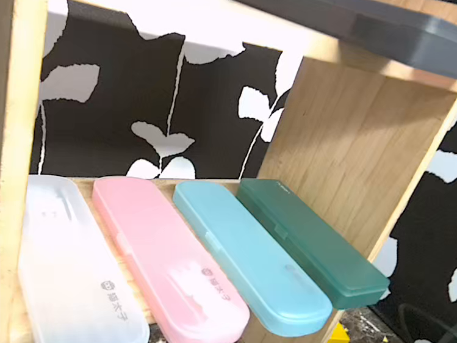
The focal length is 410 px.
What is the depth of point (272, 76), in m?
0.71
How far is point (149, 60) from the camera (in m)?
0.59
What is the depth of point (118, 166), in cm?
65.7
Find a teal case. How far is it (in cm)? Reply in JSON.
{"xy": [351, 281], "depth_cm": 39.8}
